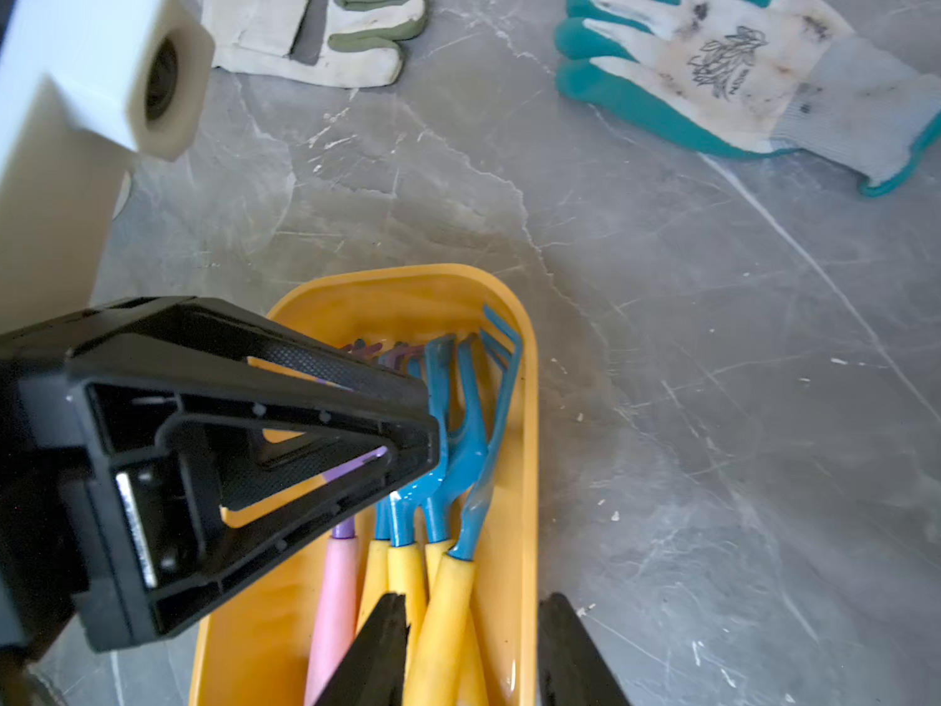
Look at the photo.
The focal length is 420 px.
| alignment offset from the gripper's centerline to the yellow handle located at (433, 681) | left: 1.3cm, then down: 10.8cm |
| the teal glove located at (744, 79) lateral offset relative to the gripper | right: 16.1cm |
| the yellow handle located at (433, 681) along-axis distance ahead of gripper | 4.8cm |
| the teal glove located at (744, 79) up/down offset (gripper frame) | up: 12.2cm |
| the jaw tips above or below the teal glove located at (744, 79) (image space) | below |
